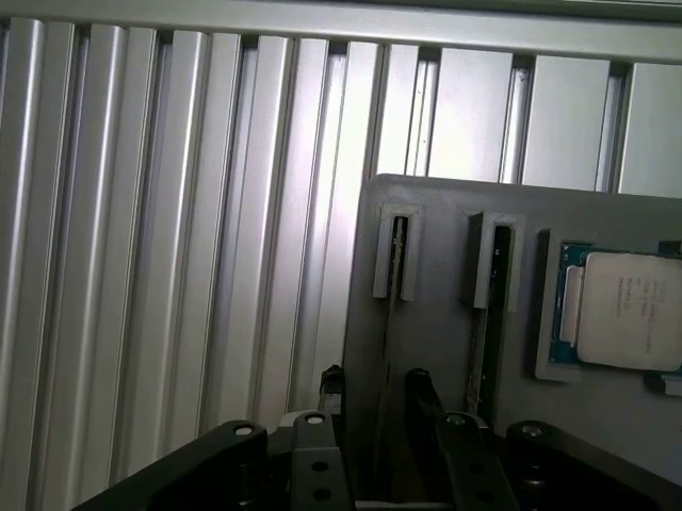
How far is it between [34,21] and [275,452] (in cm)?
22.2

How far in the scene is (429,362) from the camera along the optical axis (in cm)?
17.1

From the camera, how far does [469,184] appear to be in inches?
6.76

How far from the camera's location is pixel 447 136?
0.579 feet

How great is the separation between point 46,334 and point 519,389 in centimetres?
21.0

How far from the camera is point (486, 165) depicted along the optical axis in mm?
175

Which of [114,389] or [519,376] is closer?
[519,376]

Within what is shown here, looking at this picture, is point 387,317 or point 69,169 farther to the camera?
point 69,169

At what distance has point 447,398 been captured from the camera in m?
0.170

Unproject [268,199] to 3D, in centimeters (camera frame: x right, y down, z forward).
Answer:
(-3.1, -2.6, 18.3)

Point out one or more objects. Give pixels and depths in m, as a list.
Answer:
- grey holder (437, 213): 0.172 m
- processor chip (631, 309): 0.152 m
- ram (400, 248): 0.153 m

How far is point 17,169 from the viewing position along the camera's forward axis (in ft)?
0.634

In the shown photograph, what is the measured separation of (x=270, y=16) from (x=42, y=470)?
0.756 feet

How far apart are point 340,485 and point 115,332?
0.494 feet

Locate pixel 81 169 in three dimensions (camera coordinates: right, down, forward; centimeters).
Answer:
(-11.9, -4.2, 19.1)

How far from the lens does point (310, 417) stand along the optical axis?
11.1 cm

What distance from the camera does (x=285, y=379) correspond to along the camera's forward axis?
182 mm
